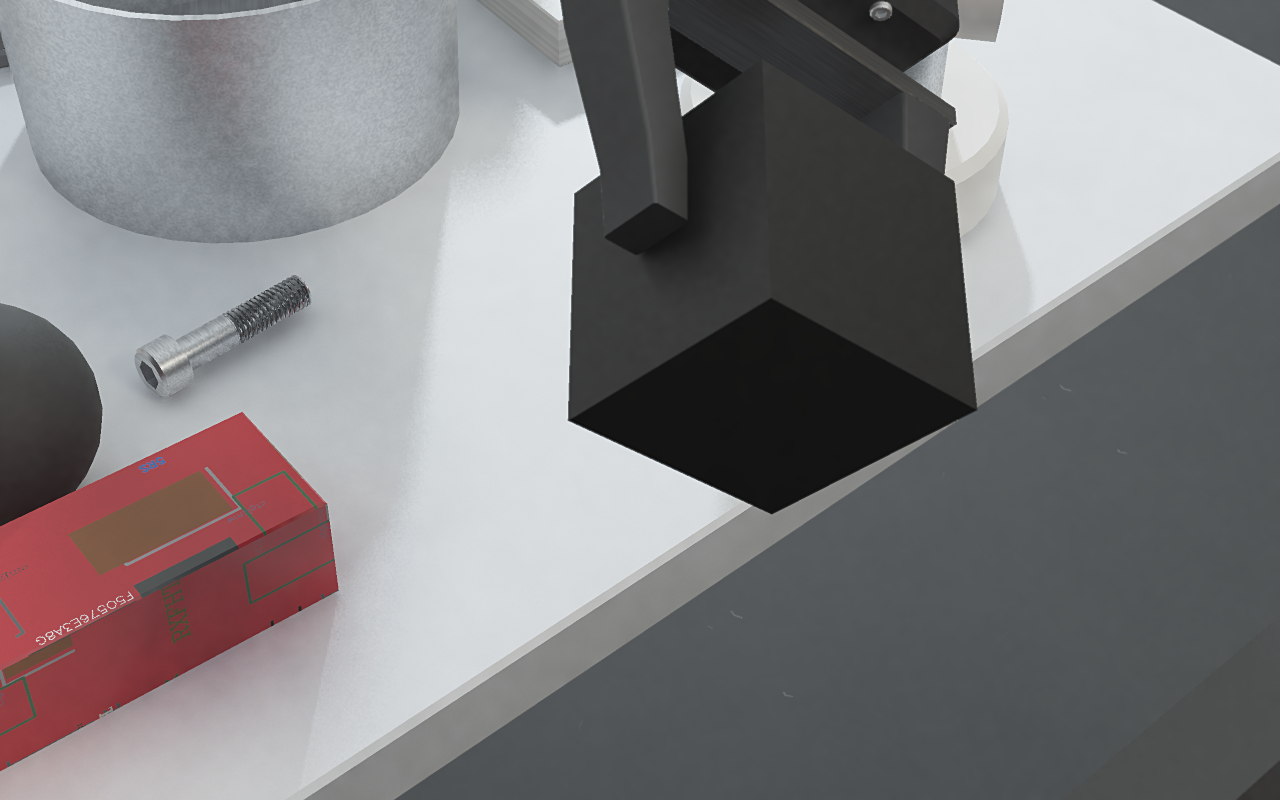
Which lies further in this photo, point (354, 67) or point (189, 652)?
point (354, 67)

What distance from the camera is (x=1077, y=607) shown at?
140.8 centimetres

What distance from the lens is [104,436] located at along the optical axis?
2.127 ft

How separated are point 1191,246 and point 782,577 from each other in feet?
2.293

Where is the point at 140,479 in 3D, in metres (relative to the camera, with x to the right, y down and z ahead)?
(-0.144, 0.023, 0.580)

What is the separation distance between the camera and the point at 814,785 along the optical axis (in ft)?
4.243

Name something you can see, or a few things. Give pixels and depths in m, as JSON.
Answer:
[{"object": "bolt", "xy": [216, 337], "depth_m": 0.664}]

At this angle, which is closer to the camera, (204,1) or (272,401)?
(272,401)

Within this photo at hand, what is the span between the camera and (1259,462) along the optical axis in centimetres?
151.6

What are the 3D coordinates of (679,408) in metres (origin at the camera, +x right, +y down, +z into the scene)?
(0.008, 0.002, 0.396)

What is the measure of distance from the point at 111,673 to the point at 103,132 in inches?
8.74

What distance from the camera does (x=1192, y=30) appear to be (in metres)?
0.834

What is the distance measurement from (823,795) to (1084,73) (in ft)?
2.025

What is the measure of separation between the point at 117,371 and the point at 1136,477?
998mm

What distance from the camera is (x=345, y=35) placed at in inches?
26.77

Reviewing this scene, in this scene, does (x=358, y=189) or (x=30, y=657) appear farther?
(x=358, y=189)

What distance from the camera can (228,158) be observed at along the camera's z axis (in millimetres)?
695

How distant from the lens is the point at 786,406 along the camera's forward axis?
395mm
